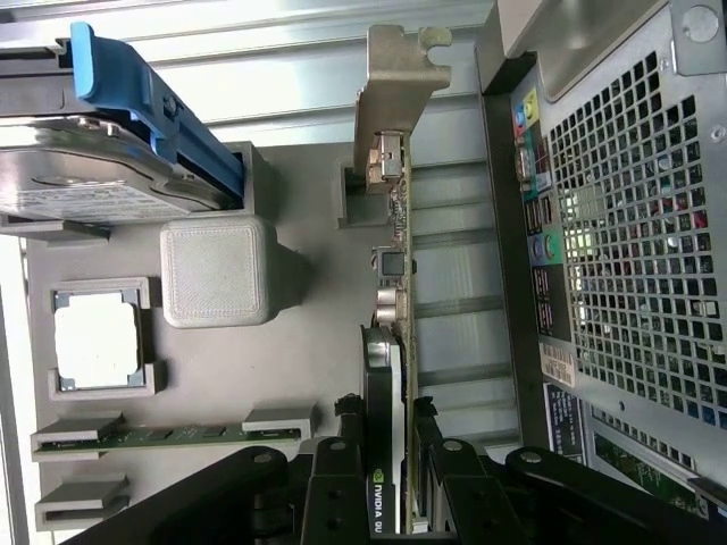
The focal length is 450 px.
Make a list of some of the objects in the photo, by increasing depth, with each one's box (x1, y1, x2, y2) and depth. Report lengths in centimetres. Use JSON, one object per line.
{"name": "hard drive with blue bracket", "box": [0, 23, 244, 225], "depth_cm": 11.3}
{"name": "white square box", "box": [160, 213, 302, 328], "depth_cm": 11.5}

